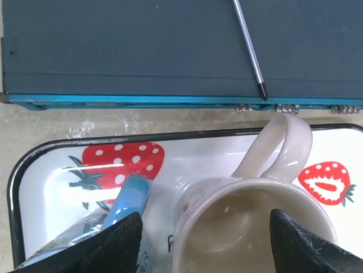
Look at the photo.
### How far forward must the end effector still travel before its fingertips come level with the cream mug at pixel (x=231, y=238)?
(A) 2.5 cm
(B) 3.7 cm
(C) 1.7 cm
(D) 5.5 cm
D

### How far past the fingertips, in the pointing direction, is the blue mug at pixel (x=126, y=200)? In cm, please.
2.6 cm

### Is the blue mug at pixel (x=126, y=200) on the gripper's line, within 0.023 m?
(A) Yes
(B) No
B

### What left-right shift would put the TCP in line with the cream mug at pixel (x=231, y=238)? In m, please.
0.015 m right

